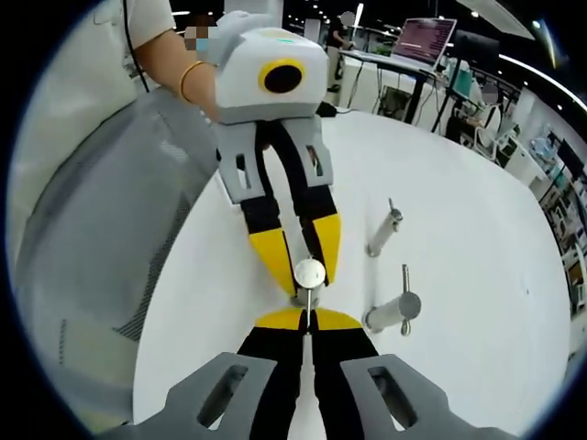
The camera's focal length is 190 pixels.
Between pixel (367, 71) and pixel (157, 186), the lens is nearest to pixel (157, 186).
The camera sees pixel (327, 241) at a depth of 12.8 centimeters.
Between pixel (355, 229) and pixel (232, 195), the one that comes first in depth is pixel (232, 195).
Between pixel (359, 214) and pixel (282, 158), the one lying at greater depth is pixel (359, 214).
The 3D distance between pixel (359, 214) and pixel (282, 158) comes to 12.4 centimeters.
